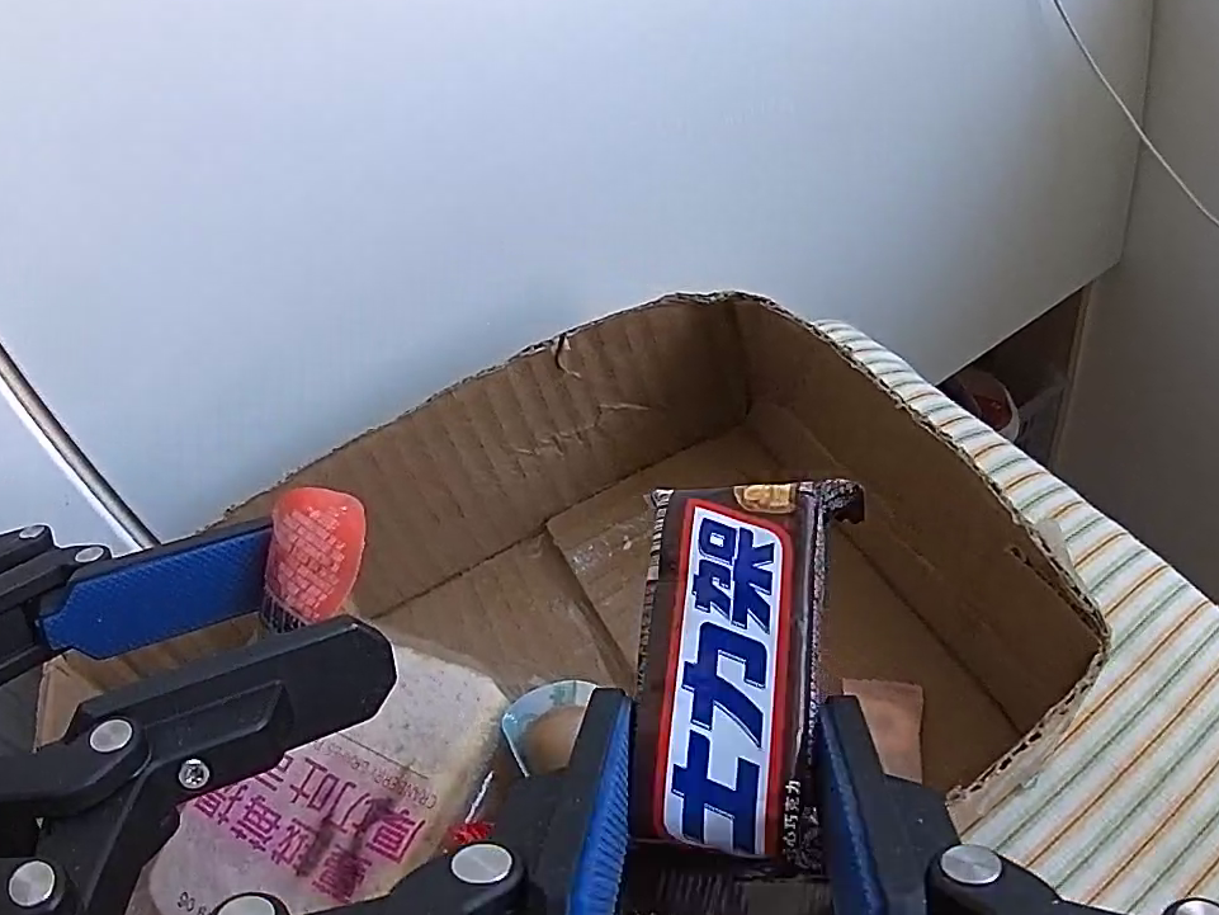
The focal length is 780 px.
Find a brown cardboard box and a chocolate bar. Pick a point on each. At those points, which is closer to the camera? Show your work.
Brown cardboard box: pixel (508, 550), depth ≈ 26.0 cm
Chocolate bar: pixel (726, 716), depth ≈ 11.1 cm
Depths: 11.1 < 26.0
Answer: chocolate bar
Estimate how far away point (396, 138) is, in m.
0.21
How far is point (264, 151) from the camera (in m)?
0.18
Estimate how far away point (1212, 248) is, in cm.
45.0
